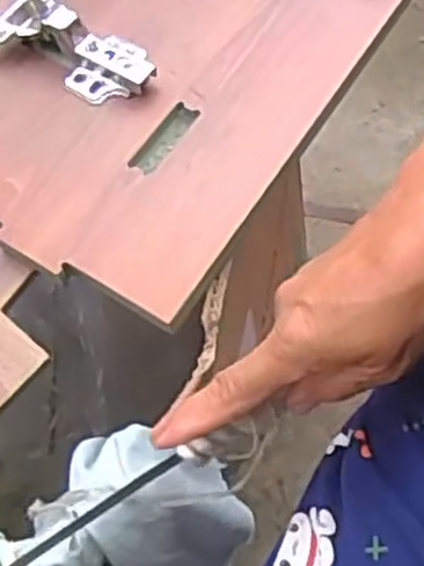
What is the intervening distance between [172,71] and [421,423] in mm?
260

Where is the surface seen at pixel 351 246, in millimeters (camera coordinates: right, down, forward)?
(61, -16, 370)

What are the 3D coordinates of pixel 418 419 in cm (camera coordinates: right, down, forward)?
(9.8, 6.3, 41.5)

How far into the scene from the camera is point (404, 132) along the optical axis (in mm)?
1167

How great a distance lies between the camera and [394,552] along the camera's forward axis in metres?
0.403

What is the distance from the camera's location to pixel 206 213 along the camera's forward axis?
482mm

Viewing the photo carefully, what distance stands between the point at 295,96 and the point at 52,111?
0.498 feet

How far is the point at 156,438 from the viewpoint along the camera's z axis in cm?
40.4

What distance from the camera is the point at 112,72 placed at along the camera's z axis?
51.5 centimetres

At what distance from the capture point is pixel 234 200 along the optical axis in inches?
19.04

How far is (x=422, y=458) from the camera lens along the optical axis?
1.337 feet

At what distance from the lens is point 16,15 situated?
54.6 cm

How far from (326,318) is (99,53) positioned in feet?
0.805

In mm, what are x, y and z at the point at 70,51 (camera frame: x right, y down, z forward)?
(-89, -144, 519)

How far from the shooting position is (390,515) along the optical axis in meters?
0.409
